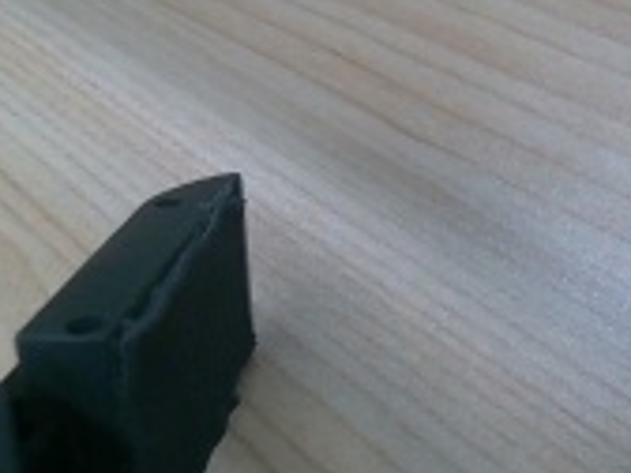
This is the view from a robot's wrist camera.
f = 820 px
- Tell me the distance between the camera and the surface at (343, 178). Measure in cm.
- Roughly 11.8 cm.
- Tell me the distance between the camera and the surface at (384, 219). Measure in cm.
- Roughly 11.5 cm.
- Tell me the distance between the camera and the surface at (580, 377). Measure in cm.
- Roughly 10.2 cm.
